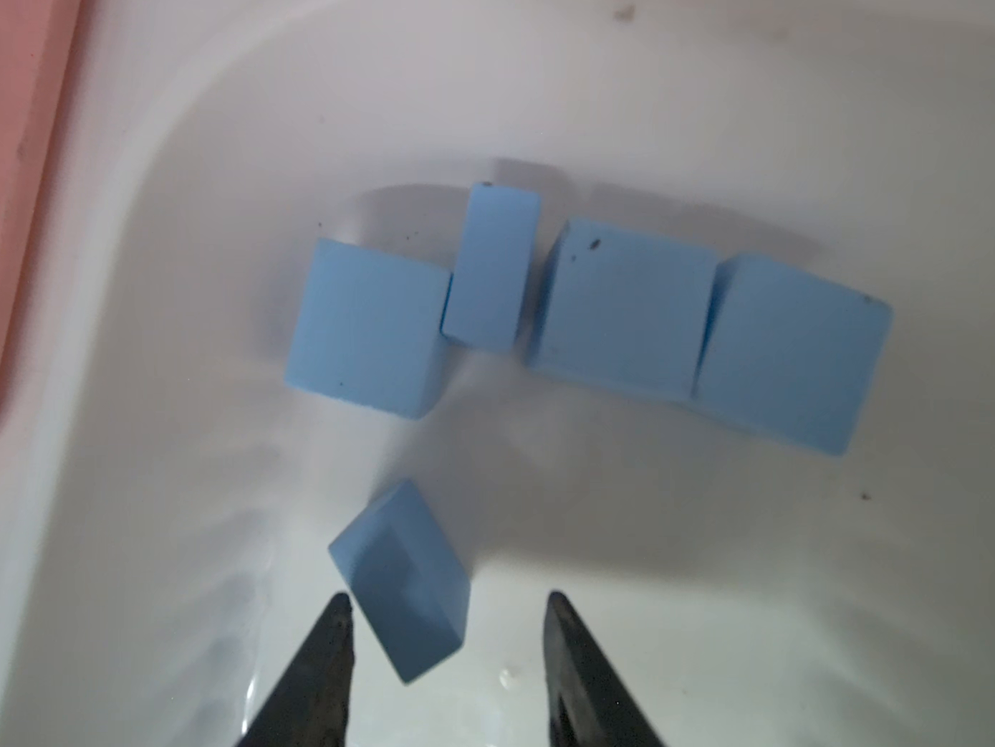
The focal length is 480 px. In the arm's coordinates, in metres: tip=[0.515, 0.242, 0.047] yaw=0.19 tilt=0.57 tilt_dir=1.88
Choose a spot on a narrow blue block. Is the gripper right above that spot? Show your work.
Narrow blue block: at (402, 570)
Spot straight below the gripper: (451, 617)
Gap right in the picture ~ -0.009 m
Gap up in the picture ~ 0.009 m
Picture right, in the arm's axes = (cos(yaw), sin(yaw)) = (cos(0.19), sin(0.19)) = (0.982, 0.189)
Picture up, in the arm's axes = (-sin(yaw), cos(yaw)) = (-0.189, 0.982)
Move = gap right * picture right + gap up * picture up = -0.009 * (0.982, 0.189) + 0.009 * (-0.189, 0.982) = (-0.011, 0.007) m
New position = tip + move = (0.515, 0.242) + (-0.011, 0.007) = (0.504, 0.249) m
Length of the move = sqrt((-0.011)**2 + 0.007**2) = 0.013 m
Lined up (within 0.02 m)? 0.013 < 0.02, so yes
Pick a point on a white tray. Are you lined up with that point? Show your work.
White tray: at (875, 611)
Spot straight below the gripper: (451, 617)
Gap right in the picture ~ 0.099 m
Gap up in the picture ~ -0.007 m
Picture right, in the arm's axes = (cos(yaw), sin(yaw)) = (cos(0.19), sin(0.19)) = (0.982, 0.189)
Picture up, in the arm's axes = (-sin(yaw), cos(yaw)) = (-0.189, 0.982)
Move = gap right * picture right + gap up * picture up = 0.099 * (0.982, 0.189) + (-0.007) * (-0.189, 0.982) = (0.099, 0.012) m
New position = tip + move = (0.515, 0.242) + (0.099, 0.012) = (0.614, 0.254) m
Length of the move = sqrt(0.099**2 + 0.012**2) = 0.100 m
Lined up (within 0.02 m)? 0.100 >= 0.02, so no
